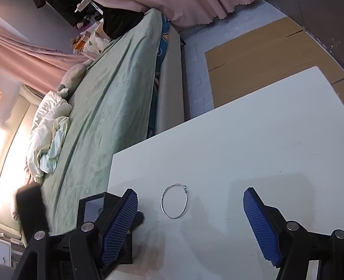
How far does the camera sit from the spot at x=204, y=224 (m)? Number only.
0.207

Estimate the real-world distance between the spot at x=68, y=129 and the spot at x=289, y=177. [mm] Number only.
1134

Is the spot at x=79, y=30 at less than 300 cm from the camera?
Yes.

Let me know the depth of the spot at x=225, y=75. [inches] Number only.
38.1

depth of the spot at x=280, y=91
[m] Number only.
0.212

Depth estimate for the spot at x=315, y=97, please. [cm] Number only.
17.2

